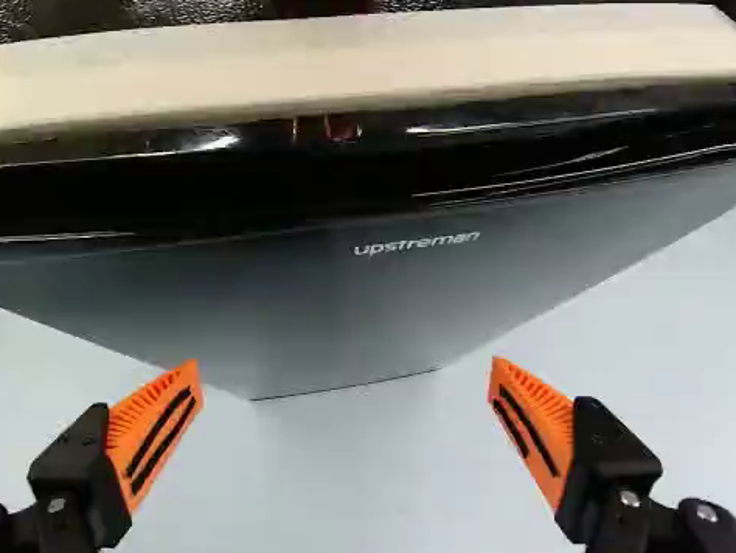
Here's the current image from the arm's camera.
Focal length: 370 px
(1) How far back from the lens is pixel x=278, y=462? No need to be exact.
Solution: 79 cm
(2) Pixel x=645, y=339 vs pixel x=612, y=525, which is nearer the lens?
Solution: pixel x=612, y=525
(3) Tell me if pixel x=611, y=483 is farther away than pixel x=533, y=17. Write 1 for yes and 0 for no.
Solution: 0
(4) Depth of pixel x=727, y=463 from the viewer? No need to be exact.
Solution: 90 cm
